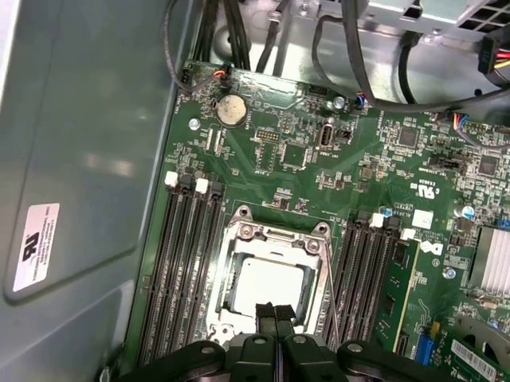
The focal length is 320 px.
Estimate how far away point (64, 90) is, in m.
0.108
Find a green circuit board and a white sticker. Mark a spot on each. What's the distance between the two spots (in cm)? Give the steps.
Green circuit board: pixel (296, 183), depth ≈ 21.8 cm
White sticker: pixel (41, 216), depth ≈ 11.1 cm
Offset across the image ≈ 10.6 cm
Depth offset = 21.8 − 11.1 = 10.7 cm
Total distance = √(offset across the image² + depth offset²) = √(10.6² + 10.7²) = 15.1 cm
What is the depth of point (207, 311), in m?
0.220
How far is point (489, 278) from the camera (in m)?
0.207
